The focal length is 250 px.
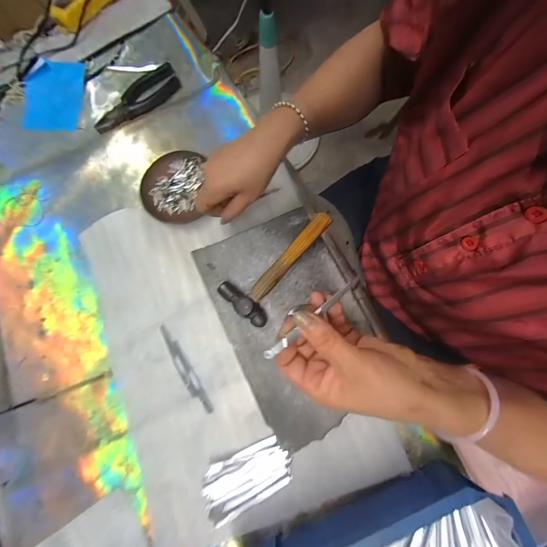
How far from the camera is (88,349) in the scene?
1.160 feet

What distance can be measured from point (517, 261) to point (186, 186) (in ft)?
1.276

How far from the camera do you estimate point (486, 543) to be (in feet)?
0.843

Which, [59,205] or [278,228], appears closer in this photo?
[278,228]

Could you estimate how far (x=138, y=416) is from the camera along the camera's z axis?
32.7 cm

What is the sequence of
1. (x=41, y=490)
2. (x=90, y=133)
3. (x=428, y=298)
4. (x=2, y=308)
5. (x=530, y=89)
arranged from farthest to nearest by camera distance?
1. (x=90, y=133)
2. (x=2, y=308)
3. (x=41, y=490)
4. (x=428, y=298)
5. (x=530, y=89)

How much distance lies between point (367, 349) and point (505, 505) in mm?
214

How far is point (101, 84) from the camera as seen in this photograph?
0.451 m

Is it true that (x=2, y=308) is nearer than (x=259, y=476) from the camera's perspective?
No

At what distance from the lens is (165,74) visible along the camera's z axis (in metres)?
0.440

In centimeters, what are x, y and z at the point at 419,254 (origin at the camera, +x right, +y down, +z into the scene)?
(15.2, -1.9, 26.5)

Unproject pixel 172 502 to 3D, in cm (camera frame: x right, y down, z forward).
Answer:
(-12.0, 27.4, 30.3)

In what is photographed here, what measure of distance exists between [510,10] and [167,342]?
17.56 inches

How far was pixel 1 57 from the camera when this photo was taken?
1.577 ft

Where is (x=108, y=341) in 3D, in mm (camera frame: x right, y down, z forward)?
(-229, 94, 352)

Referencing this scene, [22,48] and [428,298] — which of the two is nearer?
[428,298]

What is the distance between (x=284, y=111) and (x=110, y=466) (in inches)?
18.91

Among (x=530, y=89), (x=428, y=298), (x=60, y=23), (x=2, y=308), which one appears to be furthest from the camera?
(x=60, y=23)

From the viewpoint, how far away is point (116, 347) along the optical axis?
0.350 m

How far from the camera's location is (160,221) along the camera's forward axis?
0.368 meters

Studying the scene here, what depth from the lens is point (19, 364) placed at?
1.158ft

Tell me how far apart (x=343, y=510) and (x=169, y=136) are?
1.863ft

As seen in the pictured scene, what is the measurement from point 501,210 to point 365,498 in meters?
0.339
